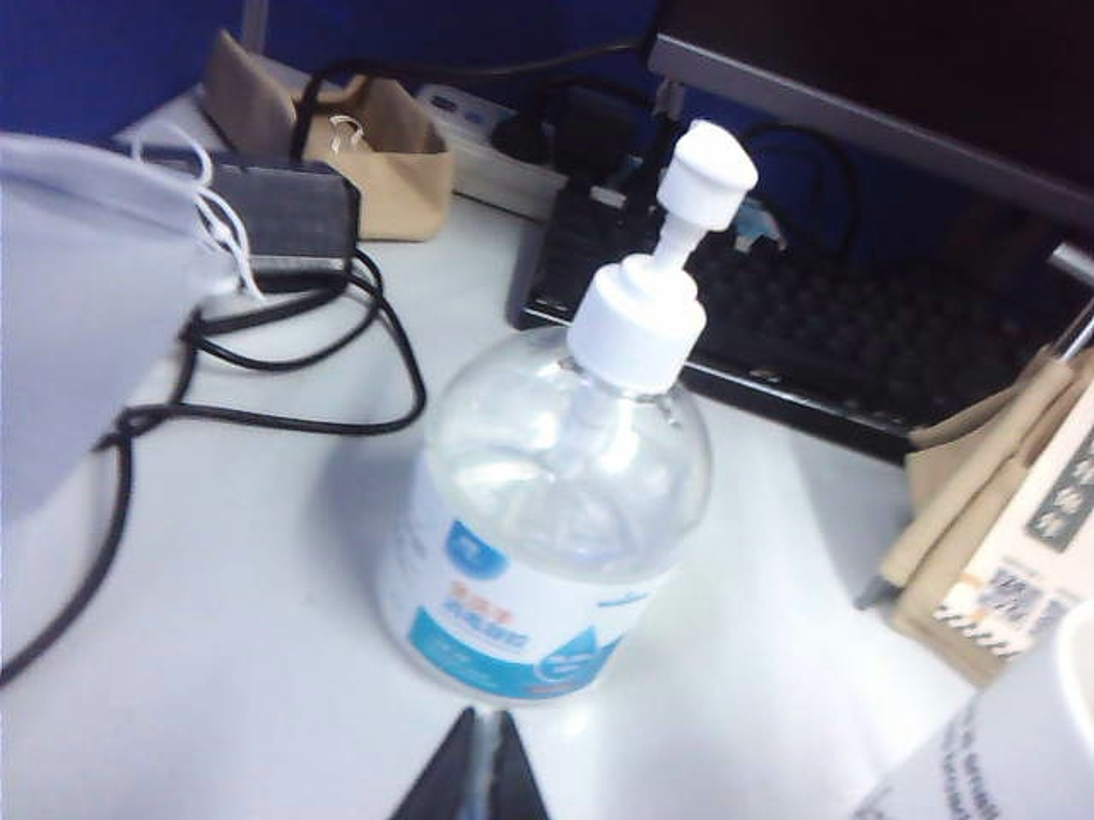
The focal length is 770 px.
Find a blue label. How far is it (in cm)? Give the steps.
Location: (476, 559)
Edges: (447, 536), (499, 576)
Apparent size = √((499 - 447)² + (576 - 536)²) = 66 px
Real size ≈ 1.7 cm
Distance = focal length · real size / apparent size = 770 · 1.7 / 66 = 19.8 cm
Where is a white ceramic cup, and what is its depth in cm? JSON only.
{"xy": [1012, 759], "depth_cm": 15.1}
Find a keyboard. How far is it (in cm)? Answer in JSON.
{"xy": [848, 354], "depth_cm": 42.3}
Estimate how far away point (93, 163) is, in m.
0.272
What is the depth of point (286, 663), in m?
0.225
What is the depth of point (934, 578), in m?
0.320
